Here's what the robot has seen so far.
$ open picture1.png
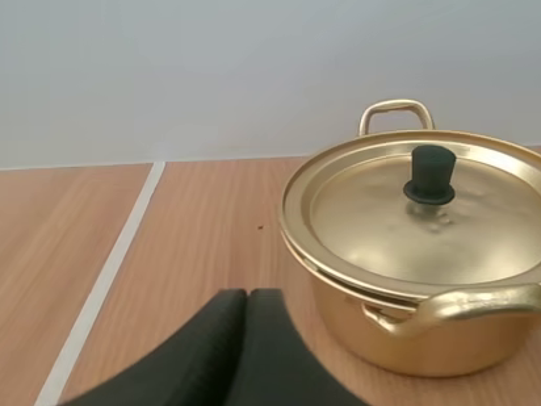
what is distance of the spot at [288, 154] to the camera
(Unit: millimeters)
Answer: 503 millimeters
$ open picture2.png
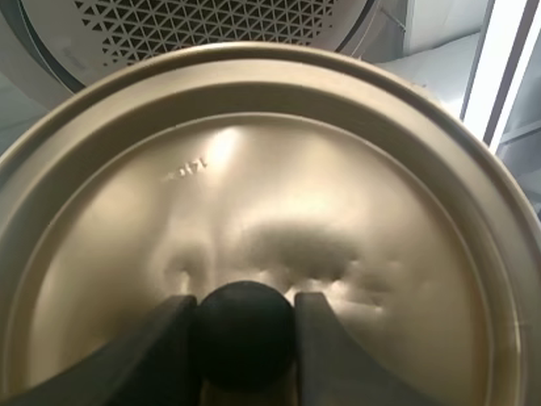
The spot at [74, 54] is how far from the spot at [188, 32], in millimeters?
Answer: 249 millimeters
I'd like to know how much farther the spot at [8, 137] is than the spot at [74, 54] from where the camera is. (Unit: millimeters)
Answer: 1527 millimeters
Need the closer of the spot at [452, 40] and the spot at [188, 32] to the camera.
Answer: The spot at [188, 32]
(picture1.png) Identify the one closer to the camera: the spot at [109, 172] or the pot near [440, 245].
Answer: The pot near [440, 245]
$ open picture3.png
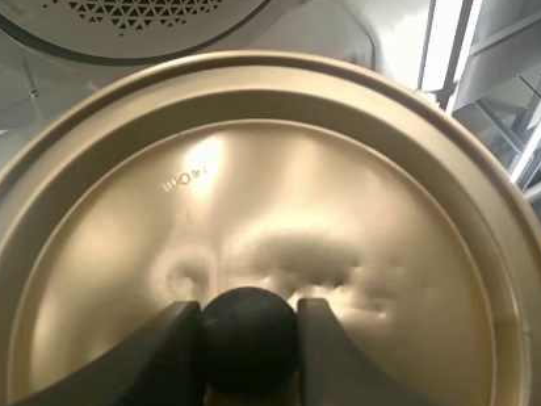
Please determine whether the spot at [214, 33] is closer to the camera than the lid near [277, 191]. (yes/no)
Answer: No
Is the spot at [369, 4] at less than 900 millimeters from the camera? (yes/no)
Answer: No
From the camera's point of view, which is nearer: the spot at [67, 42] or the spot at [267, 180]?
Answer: The spot at [267, 180]
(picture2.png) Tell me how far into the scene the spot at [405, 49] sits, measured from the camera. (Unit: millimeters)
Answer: 2145 millimeters
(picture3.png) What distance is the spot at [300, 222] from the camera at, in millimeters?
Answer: 146 millimeters
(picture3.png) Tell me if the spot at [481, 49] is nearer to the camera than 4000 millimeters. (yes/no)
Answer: Yes
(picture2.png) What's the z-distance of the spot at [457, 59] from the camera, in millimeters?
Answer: 2225 millimeters
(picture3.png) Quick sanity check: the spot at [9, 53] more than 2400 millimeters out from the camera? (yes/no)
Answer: No
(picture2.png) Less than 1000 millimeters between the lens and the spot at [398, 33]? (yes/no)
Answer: No
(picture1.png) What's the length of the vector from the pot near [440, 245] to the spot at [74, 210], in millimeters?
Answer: 329 millimeters
